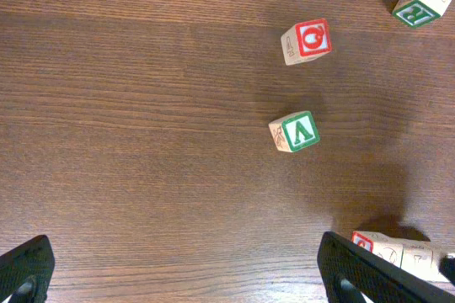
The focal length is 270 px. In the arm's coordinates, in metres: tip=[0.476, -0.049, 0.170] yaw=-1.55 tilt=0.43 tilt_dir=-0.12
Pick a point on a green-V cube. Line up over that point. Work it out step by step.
Green-V cube: at (294, 132)
Spot straight below the gripper: (174, 181)
Offset right in the picture ≈ 0.107 m
Offset up in the picture ≈ 0.048 m
Picture right, in the arm's axes = (cos(yaw), sin(yaw)) = (cos(-1.55), sin(-1.55)) = (0.021, -1.000)
Picture up, in the arm's axes = (-sin(yaw), cos(yaw)) = (1.000, 0.021)
Move = offset right * picture right + offset up * picture up = 0.107 * (0.021, -1.000) + 0.048 * (1.000, 0.021) = (0.050, -0.106) m
Goal = tip + move = (0.476, -0.049) + (0.050, -0.106) = (0.526, -0.155) m
Length of the move = sqrt(0.050^2 + (-0.106)^2) = 0.117 m
Lined up before the move (within 0.02 m)? 0.117 >= 0.02, so no
